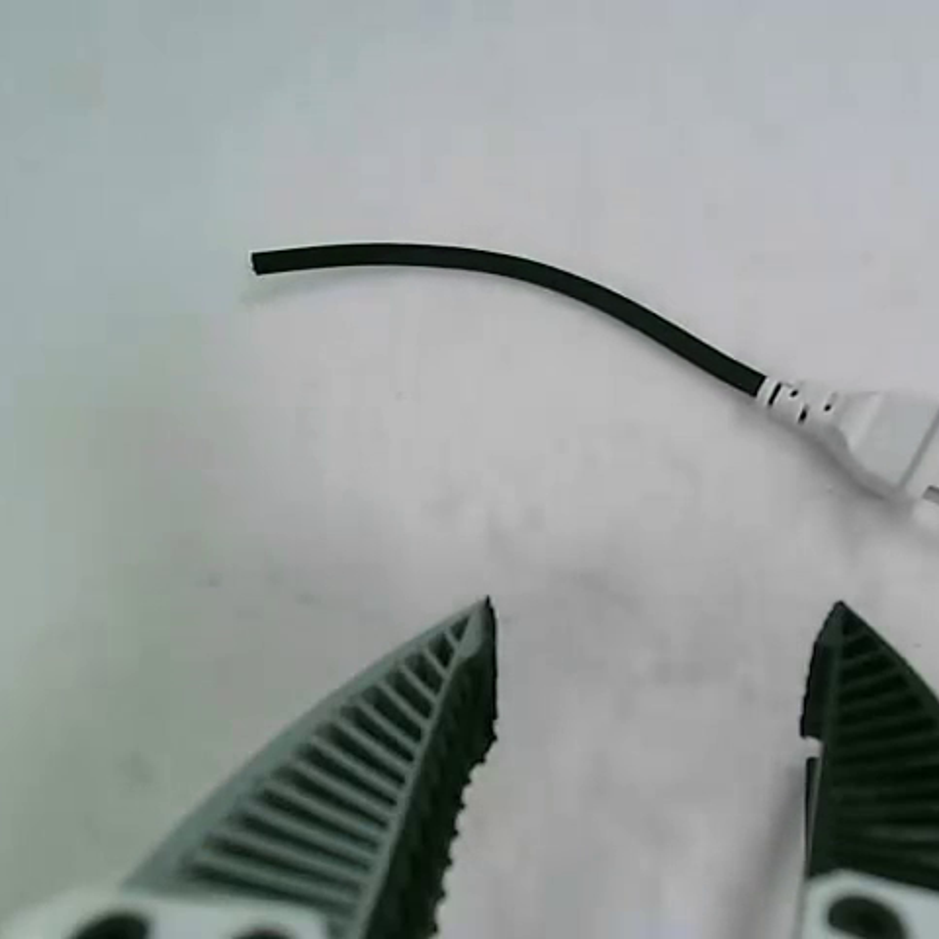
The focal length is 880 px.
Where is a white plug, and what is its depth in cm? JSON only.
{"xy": [891, 439], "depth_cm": 17.3}
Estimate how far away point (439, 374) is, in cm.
20.9
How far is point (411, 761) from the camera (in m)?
0.10
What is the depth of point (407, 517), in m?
0.20
